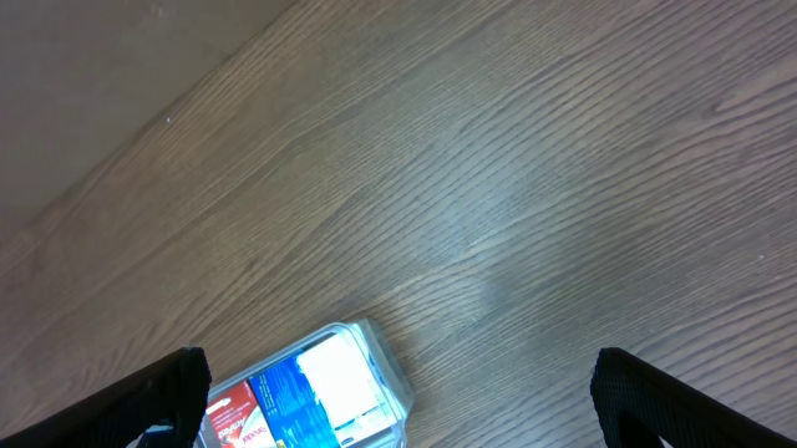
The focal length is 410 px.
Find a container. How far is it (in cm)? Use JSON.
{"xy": [325, 396], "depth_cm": 43.3}
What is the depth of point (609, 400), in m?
0.087
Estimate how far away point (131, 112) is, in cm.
53.6
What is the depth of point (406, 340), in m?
0.458
